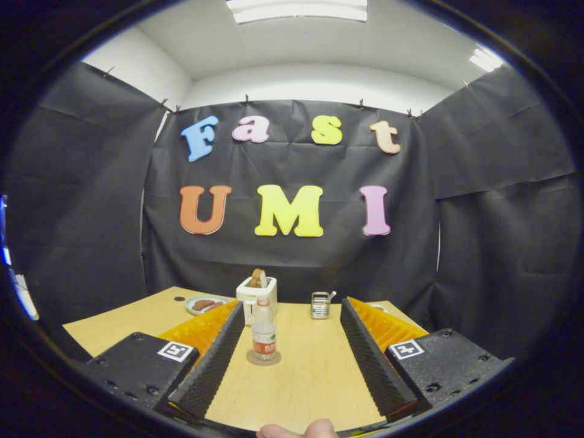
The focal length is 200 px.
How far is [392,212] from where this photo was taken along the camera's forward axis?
100.0 centimetres

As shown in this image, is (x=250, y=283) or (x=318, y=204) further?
(x=318, y=204)

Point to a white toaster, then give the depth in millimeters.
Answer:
(257,293), 626 millimeters

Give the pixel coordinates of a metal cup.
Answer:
[319, 305]

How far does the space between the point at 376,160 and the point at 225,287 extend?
47.19 inches

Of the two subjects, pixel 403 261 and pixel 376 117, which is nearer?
pixel 403 261

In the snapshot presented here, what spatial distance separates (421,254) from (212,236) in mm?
1194

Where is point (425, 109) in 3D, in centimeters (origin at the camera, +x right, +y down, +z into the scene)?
(116.7, -111.8, 118.3)

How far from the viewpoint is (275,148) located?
3.717ft

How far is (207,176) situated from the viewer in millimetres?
1147

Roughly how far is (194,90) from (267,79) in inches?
32.46

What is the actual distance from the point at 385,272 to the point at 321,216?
0.486 metres

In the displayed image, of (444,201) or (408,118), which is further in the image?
(408,118)

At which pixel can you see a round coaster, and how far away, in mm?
(275, 359), 418 mm

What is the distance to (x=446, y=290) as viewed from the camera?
2.632ft

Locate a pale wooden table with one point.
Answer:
[308,376]

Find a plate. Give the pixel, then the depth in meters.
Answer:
(189, 306), 0.695 meters

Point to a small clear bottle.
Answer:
(264, 328)

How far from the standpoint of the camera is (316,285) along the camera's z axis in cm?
95.1

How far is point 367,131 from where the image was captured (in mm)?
1122

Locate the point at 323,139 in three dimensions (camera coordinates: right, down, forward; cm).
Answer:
(19.2, -56.1, 112.9)

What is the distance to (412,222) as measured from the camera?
3.205 ft

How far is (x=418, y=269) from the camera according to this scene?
3.018ft
